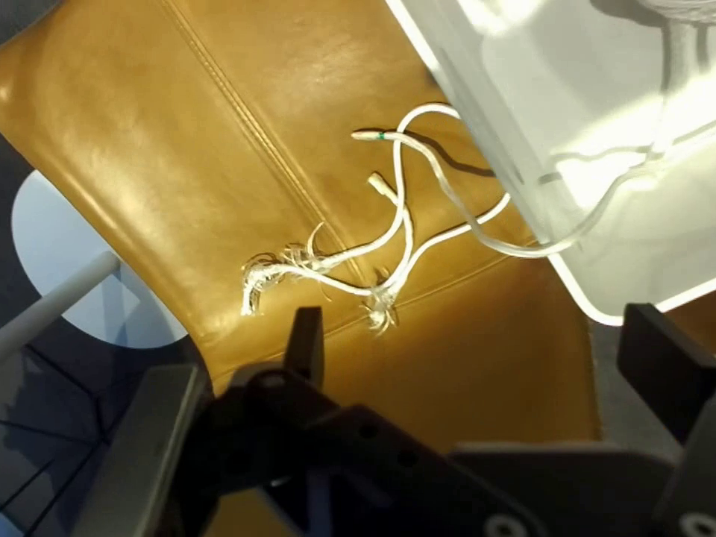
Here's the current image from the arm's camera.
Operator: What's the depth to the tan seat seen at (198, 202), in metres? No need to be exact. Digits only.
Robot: 0.56
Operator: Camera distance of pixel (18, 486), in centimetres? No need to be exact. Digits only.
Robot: 214
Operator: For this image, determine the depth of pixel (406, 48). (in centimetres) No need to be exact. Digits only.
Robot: 45
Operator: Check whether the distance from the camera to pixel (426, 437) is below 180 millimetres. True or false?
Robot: false
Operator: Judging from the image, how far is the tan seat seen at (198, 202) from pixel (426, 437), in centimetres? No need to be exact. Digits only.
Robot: 33
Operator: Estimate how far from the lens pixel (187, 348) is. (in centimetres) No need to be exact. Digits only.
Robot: 163
